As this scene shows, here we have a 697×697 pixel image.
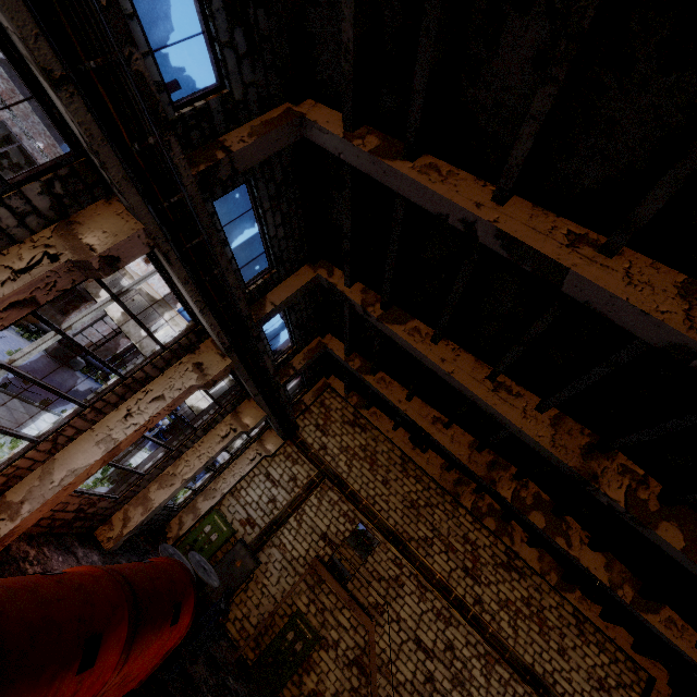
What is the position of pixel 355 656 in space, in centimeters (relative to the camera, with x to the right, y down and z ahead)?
(27, 1184, 1341)

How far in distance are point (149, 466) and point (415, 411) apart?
937 cm

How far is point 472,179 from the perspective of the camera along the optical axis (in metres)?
5.73

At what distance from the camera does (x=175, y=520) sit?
15.2 meters

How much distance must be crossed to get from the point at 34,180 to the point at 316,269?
675 centimetres

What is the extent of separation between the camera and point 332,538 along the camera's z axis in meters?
15.3

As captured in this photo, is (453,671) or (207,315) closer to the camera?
(207,315)

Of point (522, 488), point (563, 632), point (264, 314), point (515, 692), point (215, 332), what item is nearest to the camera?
point (215, 332)

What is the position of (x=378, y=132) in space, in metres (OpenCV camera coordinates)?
(0.54, -3.93, 6.33)

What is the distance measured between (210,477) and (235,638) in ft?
20.2

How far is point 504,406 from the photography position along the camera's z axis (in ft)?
28.2

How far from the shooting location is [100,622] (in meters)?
5.53

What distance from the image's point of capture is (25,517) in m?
7.36

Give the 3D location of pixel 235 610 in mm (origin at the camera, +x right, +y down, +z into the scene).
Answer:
(-4548, 10569, 14062)

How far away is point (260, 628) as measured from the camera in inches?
500

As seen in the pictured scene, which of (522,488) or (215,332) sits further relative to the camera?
(522,488)

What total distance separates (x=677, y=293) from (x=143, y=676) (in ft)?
41.6

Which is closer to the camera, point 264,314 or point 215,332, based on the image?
point 215,332

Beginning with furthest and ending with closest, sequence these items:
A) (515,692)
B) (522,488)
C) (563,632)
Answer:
(563,632)
(515,692)
(522,488)

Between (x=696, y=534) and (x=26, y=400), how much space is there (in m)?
23.3

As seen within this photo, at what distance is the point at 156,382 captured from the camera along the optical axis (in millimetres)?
8820

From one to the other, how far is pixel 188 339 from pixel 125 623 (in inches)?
227

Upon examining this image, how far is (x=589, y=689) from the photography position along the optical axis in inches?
512
